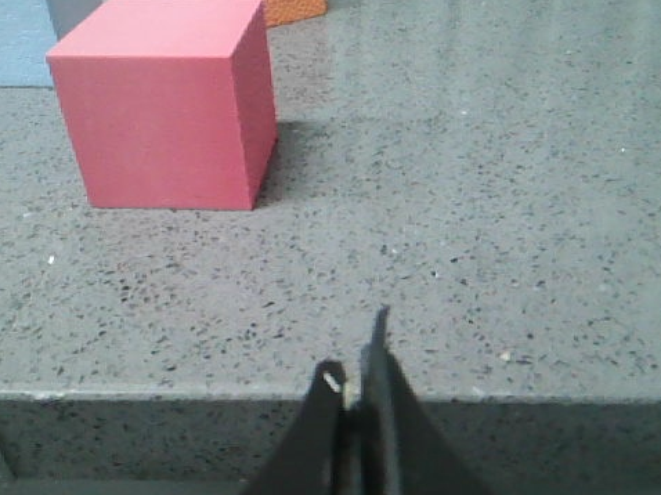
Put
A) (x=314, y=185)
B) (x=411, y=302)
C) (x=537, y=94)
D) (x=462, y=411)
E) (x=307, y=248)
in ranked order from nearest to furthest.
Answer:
(x=462, y=411) → (x=411, y=302) → (x=307, y=248) → (x=314, y=185) → (x=537, y=94)

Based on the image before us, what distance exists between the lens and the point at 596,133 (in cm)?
28.7

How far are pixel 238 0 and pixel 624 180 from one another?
16.3cm

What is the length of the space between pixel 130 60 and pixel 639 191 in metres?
0.186

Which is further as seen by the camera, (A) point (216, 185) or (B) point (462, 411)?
(A) point (216, 185)

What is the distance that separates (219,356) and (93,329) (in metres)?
0.041

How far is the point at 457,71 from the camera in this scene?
346 millimetres

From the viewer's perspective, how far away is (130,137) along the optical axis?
9.41 inches

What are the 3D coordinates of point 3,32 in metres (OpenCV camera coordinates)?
(-0.161, -0.106, 0.339)

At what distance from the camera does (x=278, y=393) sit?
0.600ft

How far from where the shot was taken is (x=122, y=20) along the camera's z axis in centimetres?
24.9

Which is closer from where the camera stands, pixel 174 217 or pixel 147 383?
pixel 147 383

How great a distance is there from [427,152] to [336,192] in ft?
0.155

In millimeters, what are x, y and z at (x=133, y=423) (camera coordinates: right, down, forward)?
(-54, 48, 190)

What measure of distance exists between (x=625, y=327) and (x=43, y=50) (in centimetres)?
29.7

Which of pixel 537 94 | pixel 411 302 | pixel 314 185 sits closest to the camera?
pixel 411 302

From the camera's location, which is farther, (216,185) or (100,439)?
(216,185)

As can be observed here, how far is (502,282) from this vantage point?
0.702 feet

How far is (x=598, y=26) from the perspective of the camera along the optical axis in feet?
1.274

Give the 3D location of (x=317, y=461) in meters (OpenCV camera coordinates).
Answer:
(-0.002, 0.025, 0.083)

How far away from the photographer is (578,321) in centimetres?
19.8

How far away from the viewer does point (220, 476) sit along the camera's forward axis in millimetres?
202

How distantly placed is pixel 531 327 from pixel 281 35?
265 millimetres
